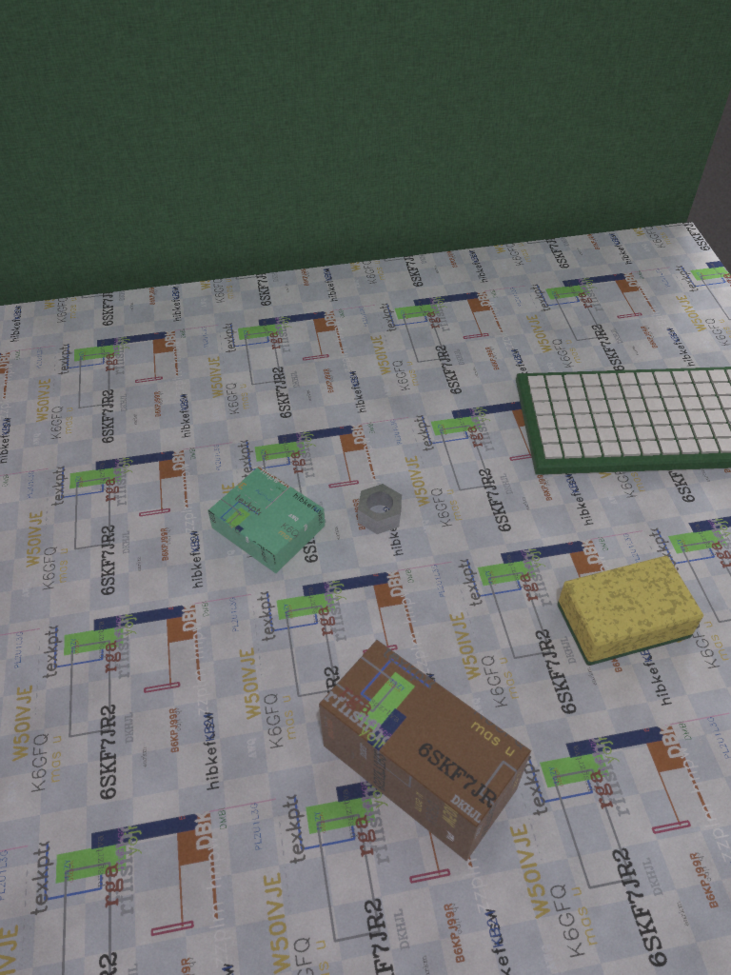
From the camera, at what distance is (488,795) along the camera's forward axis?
1.854 ft

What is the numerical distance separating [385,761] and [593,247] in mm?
727

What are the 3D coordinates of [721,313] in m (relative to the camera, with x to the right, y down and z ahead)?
(0.406, -0.198, 0.981)

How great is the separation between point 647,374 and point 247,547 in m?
0.453

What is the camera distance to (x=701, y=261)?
1.042 m

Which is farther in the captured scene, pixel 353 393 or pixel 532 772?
pixel 353 393

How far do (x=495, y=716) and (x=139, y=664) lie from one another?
0.966 feet

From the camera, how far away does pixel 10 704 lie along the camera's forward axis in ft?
2.268

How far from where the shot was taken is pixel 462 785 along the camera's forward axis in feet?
1.867

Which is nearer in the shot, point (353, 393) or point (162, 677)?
point (162, 677)

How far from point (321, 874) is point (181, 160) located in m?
0.727

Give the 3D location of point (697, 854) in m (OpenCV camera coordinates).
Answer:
(0.238, 0.263, 0.616)

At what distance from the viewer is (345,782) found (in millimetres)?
650

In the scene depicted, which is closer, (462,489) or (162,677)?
(162,677)

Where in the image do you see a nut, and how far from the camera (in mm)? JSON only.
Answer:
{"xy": [380, 499], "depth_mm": 807}

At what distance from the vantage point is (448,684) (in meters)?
0.699

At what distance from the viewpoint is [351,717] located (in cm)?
59.9

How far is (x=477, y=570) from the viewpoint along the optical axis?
30.20 inches
